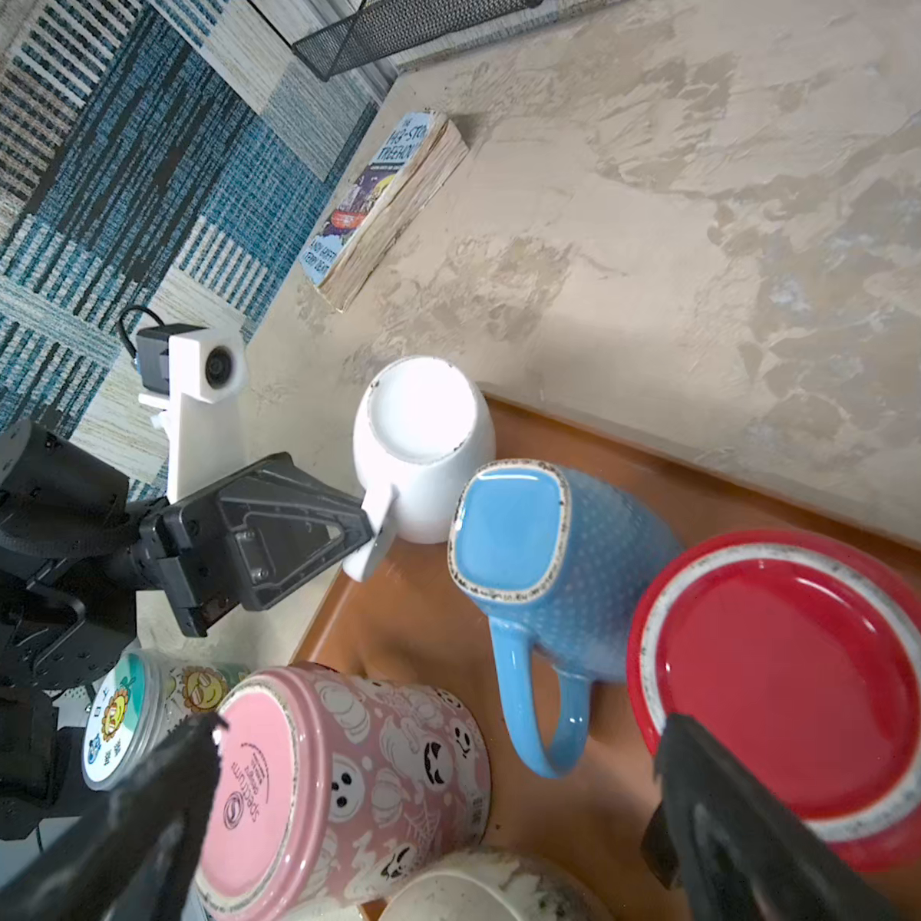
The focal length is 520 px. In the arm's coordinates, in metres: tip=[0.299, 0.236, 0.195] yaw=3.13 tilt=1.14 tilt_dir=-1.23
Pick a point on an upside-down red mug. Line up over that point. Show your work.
Upside-down red mug: at (795, 685)
Spot straight below the gripper: (690, 772)
Error right in the picture ≈ 0.053 m
Error up in the picture ≈ 0.017 m
Picture right, in the arm's axes = (cos(yaw), sin(yaw)) = (cos(3.13), sin(3.13)) = (-1.000, 0.012)
Picture up, in the arm's axes = (-sin(yaw), cos(yaw)) = (-0.012, -1.000)
Move = error right · picture right + error up · picture up = 0.053 · (-1.000, 0.012) + 0.017 · (-0.012, -1.000) = (-0.053, -0.016) m
New position = tip + move = (0.299, 0.236) + (-0.053, -0.016) = (0.246, 0.220) m
Length of the move = √((-0.053)² + (-0.016)²) = 0.055 m
Already lined up (within 0.02 m)? 0.055 ≥ 0.02, so no
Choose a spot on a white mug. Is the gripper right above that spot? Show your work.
White mug: at (421, 455)
Spot straight below the gripper: (690, 772)
Error right in the picture ≈ -0.062 m
Error up in the picture ≈ 0.118 m
Picture right, in the arm's axes = (cos(yaw), sin(yaw)) = (cos(3.13), sin(3.13)) = (-1.000, 0.012)
Picture up, in the arm's axes = (-sin(yaw), cos(yaw)) = (-0.012, -1.000)
Move = error right · picture right + error up · picture up = -0.062 · (-1.000, 0.012) + 0.118 · (-0.012, -1.000) = (0.061, -0.119) m
New position = tip + move = (0.299, 0.236) + (0.061, -0.119) = (0.360, 0.117) m
Length of the move = √(0.061² + (-0.119)²) = 0.134 m
Lined up (within 0.02 m)? 0.134 ≥ 0.02, so no
